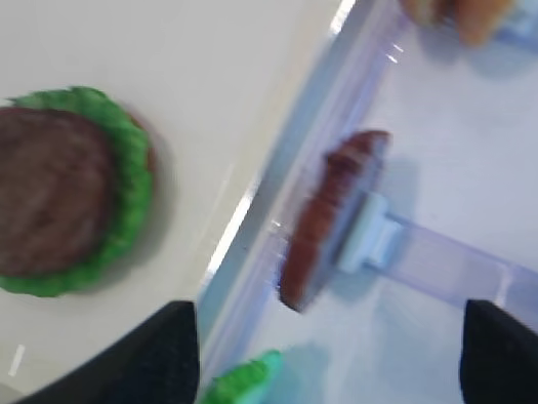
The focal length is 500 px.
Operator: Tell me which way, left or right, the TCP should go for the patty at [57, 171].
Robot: Left, that's it.
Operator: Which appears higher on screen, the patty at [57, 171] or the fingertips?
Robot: In the photo, the patty at [57, 171] appears higher than the fingertips.
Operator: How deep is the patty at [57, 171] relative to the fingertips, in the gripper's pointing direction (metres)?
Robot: Approx. 0.147m.
